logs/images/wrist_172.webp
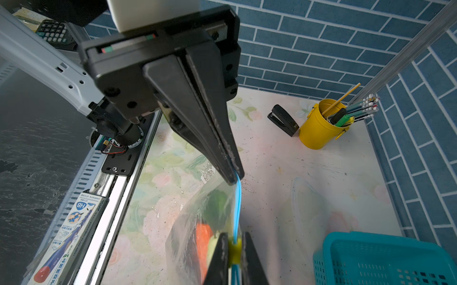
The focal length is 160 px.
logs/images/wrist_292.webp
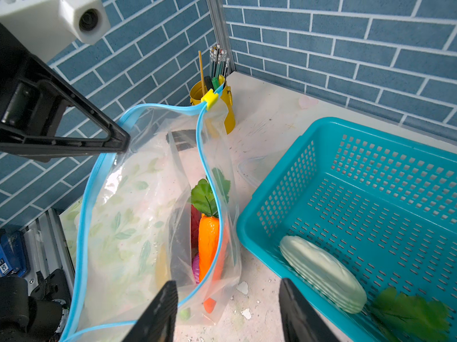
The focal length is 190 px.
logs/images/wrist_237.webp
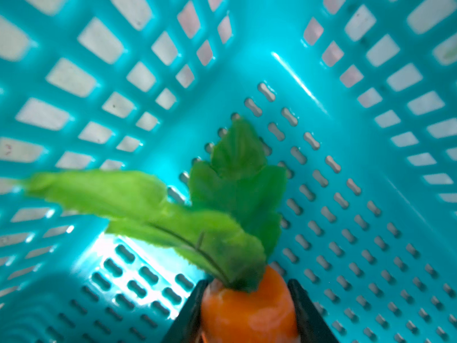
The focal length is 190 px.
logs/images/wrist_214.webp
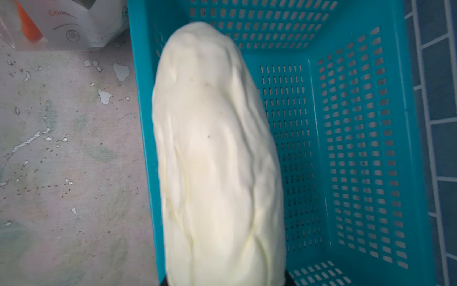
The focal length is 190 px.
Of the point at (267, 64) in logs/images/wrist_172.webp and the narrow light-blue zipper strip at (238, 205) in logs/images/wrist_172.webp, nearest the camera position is the narrow light-blue zipper strip at (238, 205) in logs/images/wrist_172.webp.
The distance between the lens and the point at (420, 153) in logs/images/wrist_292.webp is 11 in.
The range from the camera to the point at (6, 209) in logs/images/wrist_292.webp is 19 in.
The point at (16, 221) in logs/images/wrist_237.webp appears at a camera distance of 3 in.
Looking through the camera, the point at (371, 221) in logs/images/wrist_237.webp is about 4 in away.
